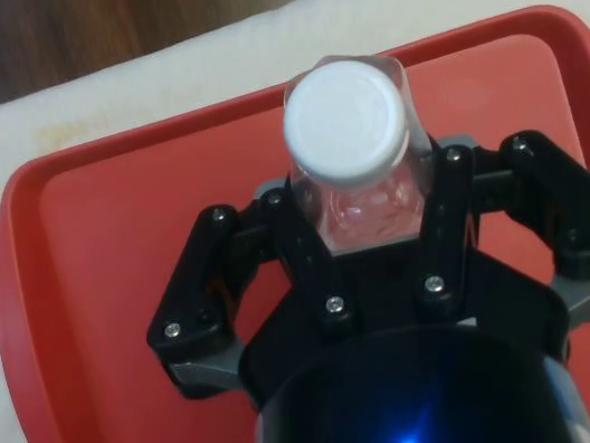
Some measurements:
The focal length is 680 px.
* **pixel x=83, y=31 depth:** 17.5 in
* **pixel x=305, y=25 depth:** 16.1 in
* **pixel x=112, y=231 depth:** 16.5 in
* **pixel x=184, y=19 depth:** 17.1 in
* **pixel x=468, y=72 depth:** 15.7 in
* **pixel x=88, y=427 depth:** 16.3 in
